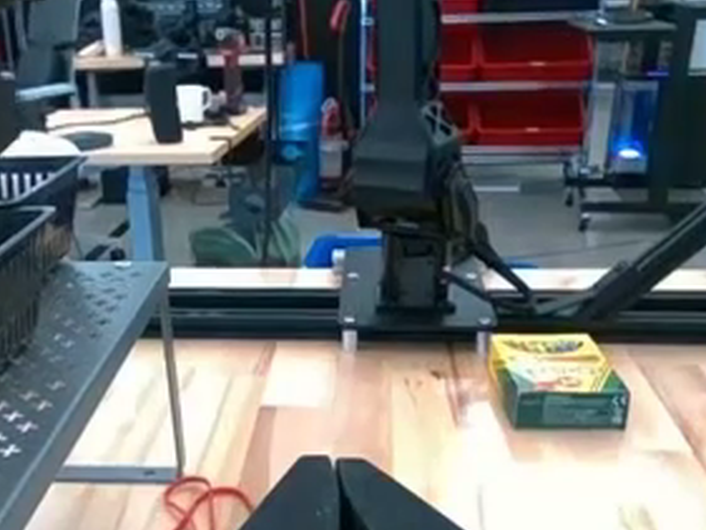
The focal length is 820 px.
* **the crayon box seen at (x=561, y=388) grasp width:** 0.080 meters
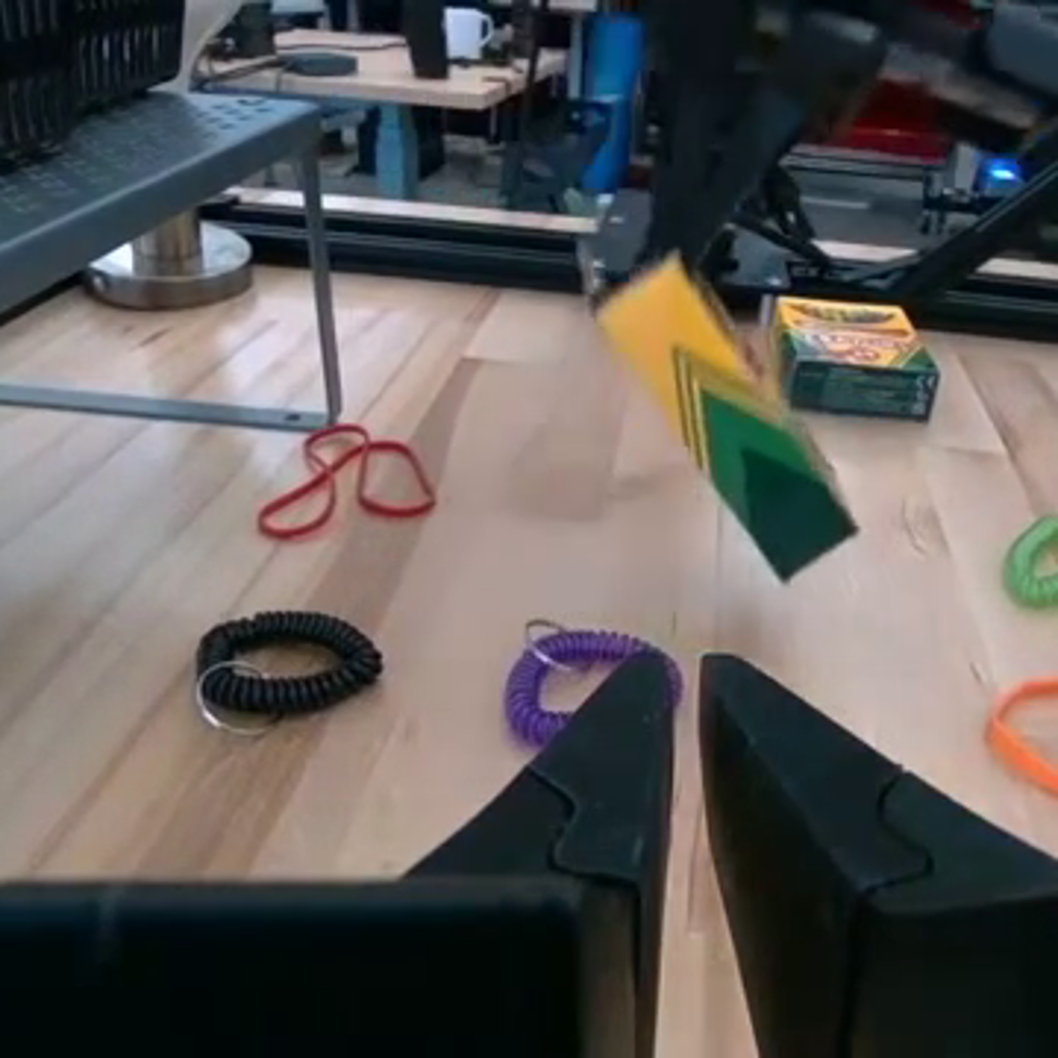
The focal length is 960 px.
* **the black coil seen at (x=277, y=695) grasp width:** 0.054 meters
